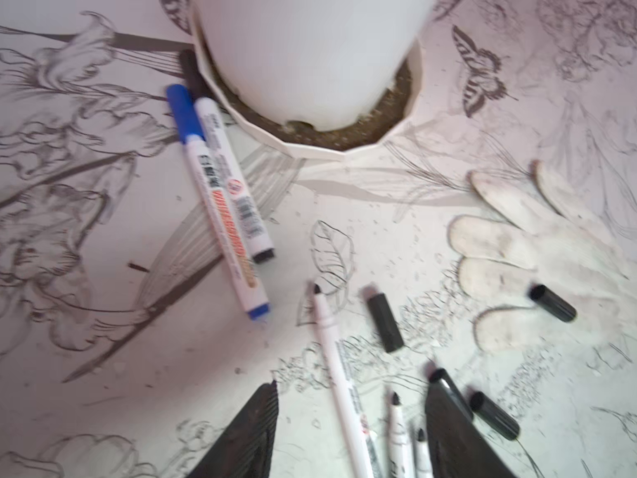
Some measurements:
[request] Which object is closer to the gripper's fingertips in 3D space, the white pen at (346, 395) or the blue cap at (189, 126)?
[reply] white pen
[request] Taking the white pen at (346, 395) as the fixed target, in which direction, right or left, must the white knitted glove at (557, 250) travel within the frame?
[reply] left
[request] Does pushing the gripper 9.2 centimetres ahead make its fingertips overshoot the white knitted glove at (557, 250)? Answer yes or no.
[reply] No.
